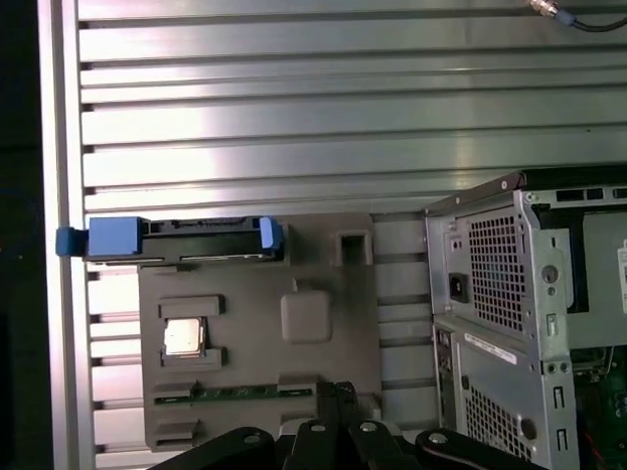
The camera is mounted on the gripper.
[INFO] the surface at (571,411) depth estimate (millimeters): 203
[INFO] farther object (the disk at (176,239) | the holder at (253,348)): holder
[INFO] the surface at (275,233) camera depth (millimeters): 216
